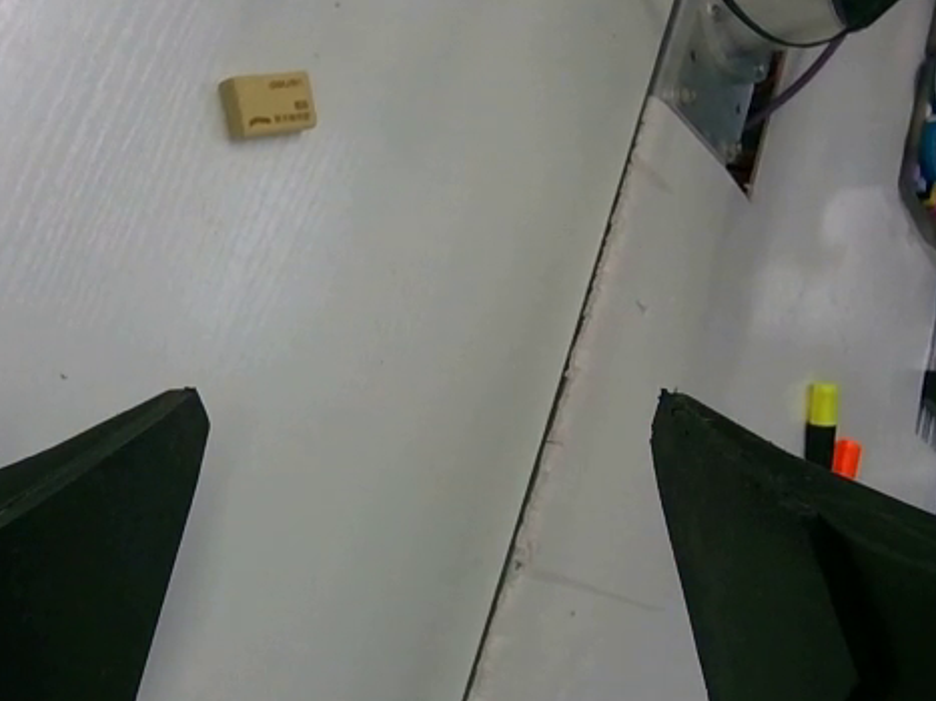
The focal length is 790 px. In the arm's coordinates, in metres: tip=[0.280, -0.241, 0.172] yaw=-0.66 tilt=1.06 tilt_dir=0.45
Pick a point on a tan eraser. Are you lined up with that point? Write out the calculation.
Tan eraser: at (259, 103)
Where the gripper would land, going straight down: (147, 377)
Gap right in the picture ≈ 0.037 m
Gap up in the picture ≈ 0.102 m
Picture right, in the arm's axes = (cos(yaw), sin(yaw)) = (cos(-0.66), sin(-0.66)) = (0.790, -0.613)
Picture up, in the arm's axes = (-sin(yaw), cos(yaw)) = (0.613, 0.790)
Move = gap right · picture right + gap up · picture up = 0.037 · (0.790, -0.613) + 0.102 · (0.613, 0.790) = (0.092, 0.058) m
Goal = tip + move = (0.280, -0.241) + (0.092, 0.058) = (0.372, -0.183) m
Length of the move = √(0.092² + 0.058²) = 0.109 m
Lined up (within 0.02 m)? 0.109 ≥ 0.02, so no
